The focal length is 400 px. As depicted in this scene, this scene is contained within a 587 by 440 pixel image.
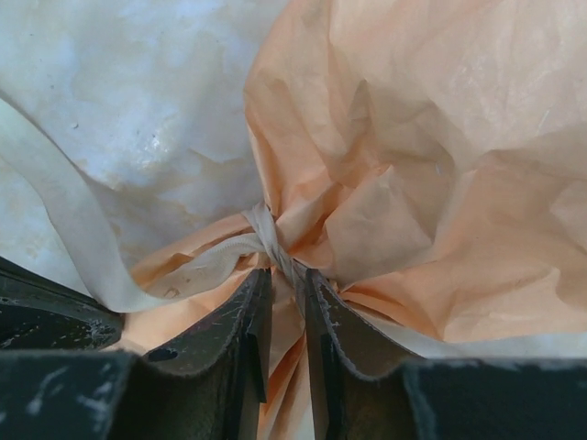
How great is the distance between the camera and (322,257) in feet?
0.487

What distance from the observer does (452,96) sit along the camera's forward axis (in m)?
0.090

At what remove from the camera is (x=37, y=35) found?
0.201 m

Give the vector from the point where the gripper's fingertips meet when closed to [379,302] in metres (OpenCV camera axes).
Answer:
(0.037, 0.012, 0.010)

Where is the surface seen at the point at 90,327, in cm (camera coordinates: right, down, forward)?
(-7.9, 4.2, 15.4)

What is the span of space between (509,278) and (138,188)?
0.167m

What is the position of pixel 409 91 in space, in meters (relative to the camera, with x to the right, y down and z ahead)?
(0.028, -0.031, 0.095)

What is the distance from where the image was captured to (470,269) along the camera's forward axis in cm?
13.9

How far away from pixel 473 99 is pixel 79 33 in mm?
196

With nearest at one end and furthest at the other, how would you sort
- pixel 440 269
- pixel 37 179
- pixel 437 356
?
pixel 440 269
pixel 437 356
pixel 37 179

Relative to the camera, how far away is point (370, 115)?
0.109 meters

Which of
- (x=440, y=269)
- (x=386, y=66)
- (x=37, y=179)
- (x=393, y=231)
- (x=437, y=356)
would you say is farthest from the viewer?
(x=37, y=179)

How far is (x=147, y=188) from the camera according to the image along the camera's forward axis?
0.646 ft

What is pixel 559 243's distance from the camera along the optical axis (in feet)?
0.366

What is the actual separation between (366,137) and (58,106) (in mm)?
166

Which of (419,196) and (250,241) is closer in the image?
(419,196)

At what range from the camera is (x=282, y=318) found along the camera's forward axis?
0.496 feet

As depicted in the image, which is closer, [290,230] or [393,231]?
[393,231]

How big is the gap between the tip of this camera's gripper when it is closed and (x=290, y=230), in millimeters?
18

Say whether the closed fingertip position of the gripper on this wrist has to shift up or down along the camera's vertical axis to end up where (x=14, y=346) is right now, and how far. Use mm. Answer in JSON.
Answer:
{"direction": "down", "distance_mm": 21}

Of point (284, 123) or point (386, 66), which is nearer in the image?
point (386, 66)

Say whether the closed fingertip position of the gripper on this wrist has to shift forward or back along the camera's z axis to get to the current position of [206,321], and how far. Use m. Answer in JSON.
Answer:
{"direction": "back", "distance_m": 0.055}

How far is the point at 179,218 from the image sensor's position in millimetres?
196

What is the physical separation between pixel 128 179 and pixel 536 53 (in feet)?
0.580

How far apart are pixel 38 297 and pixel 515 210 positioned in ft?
0.505

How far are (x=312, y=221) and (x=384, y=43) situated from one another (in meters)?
0.071

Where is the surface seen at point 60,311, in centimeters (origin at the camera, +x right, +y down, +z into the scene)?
(-8.3, 3.3, 14.1)
